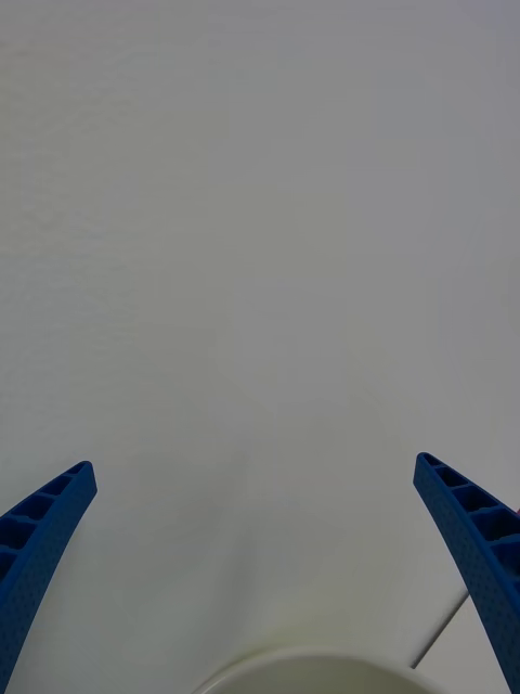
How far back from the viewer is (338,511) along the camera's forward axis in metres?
0.252

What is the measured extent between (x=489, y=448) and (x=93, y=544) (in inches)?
10.90

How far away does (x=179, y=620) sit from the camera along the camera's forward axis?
210 mm

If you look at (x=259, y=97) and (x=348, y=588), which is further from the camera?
(x=348, y=588)

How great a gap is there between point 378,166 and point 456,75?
0.303 feet

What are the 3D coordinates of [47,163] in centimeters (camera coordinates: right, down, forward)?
(-8.1, -7.1, 16.2)

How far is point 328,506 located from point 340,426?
0.048 m

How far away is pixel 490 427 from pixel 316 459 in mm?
157

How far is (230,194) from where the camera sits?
20.1 centimetres

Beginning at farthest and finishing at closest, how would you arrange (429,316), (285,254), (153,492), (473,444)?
(473,444) → (429,316) → (285,254) → (153,492)

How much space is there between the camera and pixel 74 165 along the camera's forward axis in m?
0.167

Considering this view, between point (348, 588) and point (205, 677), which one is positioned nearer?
point (205, 677)

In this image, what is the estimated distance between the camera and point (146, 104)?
17.9 centimetres

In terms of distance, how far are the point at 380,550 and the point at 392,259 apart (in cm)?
18.4

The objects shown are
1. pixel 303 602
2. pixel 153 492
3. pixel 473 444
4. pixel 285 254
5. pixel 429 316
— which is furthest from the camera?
pixel 473 444

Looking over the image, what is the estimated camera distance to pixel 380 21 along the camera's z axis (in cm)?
23.3

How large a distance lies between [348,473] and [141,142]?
8.05 inches

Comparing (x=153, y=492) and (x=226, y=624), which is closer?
(x=153, y=492)

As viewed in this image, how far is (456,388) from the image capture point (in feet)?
0.962

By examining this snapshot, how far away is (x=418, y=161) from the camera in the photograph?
0.857 ft

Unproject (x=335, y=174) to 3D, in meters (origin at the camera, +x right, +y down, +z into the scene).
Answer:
(0.042, -0.095, 0.230)

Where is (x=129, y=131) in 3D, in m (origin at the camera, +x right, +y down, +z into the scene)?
(-0.054, -0.091, 0.177)

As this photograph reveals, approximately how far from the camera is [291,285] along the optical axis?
222 mm
